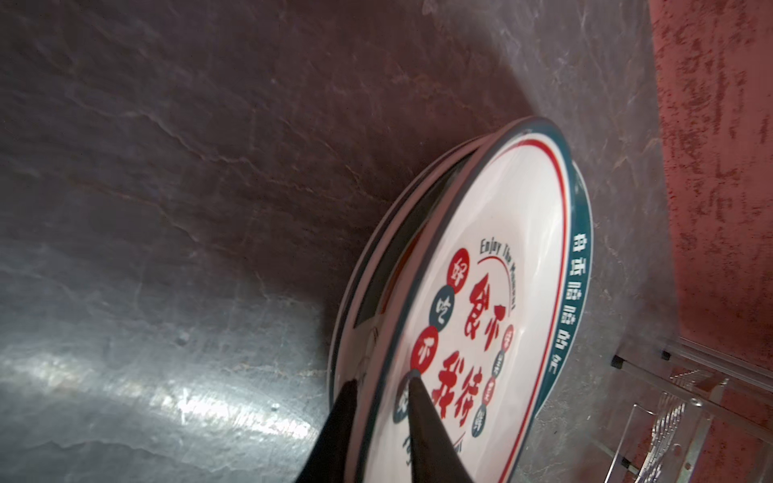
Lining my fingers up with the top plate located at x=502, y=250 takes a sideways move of 67 millimetres to the right.
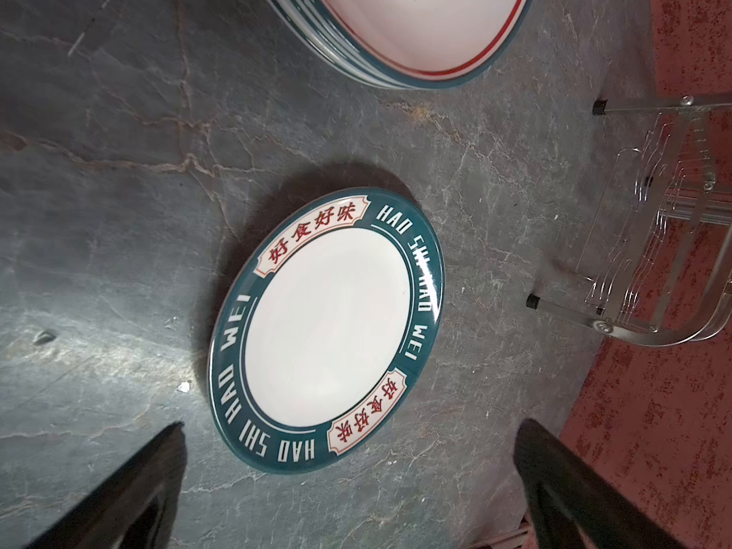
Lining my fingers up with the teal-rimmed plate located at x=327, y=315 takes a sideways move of 15 millimetres to the left.
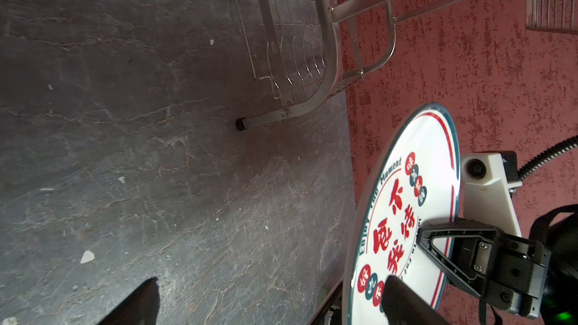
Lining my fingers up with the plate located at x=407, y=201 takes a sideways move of 111 millimetres to the right.
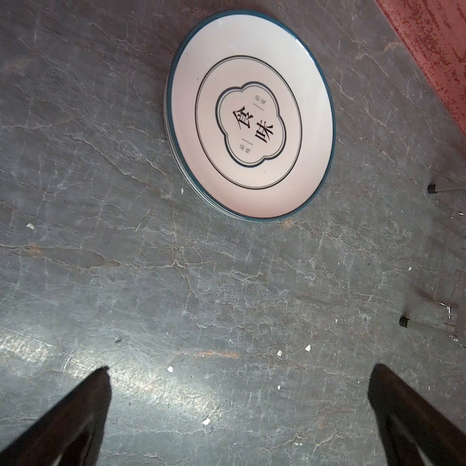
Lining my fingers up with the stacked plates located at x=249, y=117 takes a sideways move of 10 millimetres to the right.
